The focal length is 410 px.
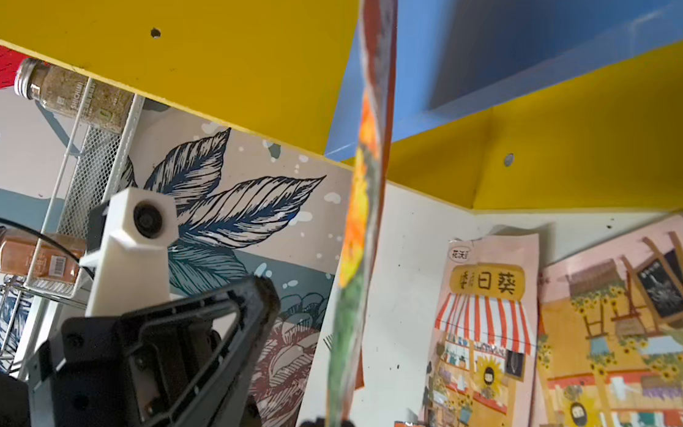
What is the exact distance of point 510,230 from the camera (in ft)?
1.03

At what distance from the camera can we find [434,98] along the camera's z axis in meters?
0.17

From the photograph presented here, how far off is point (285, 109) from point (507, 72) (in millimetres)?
181

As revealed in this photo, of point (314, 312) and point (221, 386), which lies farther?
point (314, 312)

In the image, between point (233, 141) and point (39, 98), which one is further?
point (233, 141)

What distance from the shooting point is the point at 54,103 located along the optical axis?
17.12 inches

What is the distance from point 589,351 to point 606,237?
61 millimetres

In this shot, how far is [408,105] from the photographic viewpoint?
0.19m

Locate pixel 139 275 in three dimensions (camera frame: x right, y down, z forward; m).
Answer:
(-0.120, 0.034, 0.239)

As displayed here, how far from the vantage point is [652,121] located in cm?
22.9

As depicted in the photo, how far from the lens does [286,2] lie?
285 mm

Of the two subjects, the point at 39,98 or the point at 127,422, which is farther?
the point at 39,98

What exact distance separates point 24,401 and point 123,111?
330mm

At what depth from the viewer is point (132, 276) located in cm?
23.5

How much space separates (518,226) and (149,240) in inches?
9.89

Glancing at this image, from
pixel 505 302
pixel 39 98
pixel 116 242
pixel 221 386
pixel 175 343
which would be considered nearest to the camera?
pixel 221 386

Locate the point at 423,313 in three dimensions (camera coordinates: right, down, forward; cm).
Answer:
(7.4, 8.5, 38.3)

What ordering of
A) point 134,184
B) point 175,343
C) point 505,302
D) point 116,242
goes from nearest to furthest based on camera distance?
point 175,343, point 116,242, point 505,302, point 134,184

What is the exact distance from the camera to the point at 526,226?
301mm

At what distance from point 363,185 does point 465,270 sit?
0.965 feet

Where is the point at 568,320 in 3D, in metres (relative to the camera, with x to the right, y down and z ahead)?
(0.131, 0.058, 0.247)

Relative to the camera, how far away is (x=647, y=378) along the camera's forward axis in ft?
0.67

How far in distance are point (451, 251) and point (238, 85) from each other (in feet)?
0.72
